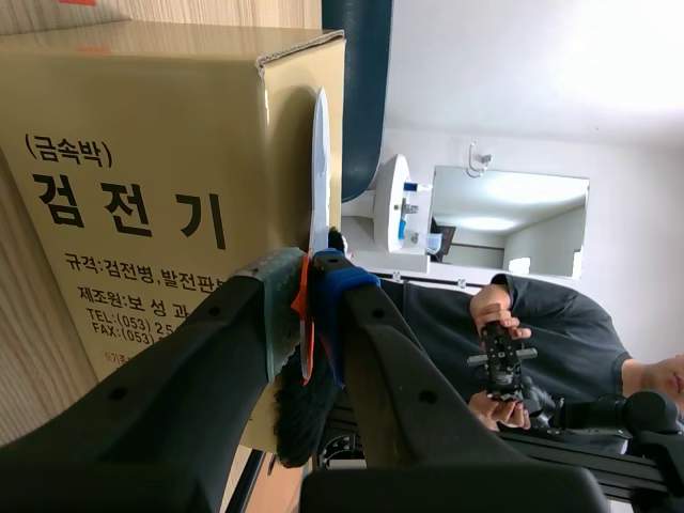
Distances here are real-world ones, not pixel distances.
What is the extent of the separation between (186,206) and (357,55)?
0.512m

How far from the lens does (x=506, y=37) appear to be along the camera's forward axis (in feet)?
5.559

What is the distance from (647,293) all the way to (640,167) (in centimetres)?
76.8

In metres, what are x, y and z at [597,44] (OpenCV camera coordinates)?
(0.996, -0.838, 1.647)

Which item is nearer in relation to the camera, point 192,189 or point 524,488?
point 524,488

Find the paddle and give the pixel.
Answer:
[319, 171]

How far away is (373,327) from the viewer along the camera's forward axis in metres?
0.082

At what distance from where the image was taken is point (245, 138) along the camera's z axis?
4.72 inches

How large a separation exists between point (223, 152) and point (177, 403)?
0.079m

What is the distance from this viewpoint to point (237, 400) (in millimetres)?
88

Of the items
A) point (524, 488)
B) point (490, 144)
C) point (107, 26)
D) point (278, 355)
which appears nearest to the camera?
point (524, 488)

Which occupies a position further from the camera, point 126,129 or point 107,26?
point 107,26

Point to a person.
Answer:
[534, 332]

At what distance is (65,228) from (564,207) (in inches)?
121.36

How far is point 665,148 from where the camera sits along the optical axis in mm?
2483

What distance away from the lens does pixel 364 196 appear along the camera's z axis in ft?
8.194

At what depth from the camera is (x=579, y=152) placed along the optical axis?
8.520 feet

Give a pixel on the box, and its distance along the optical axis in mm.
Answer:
[139, 160], 132 mm

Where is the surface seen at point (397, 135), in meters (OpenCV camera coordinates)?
(0.330, -0.812, 2.853)

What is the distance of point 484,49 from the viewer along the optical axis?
5.914 ft
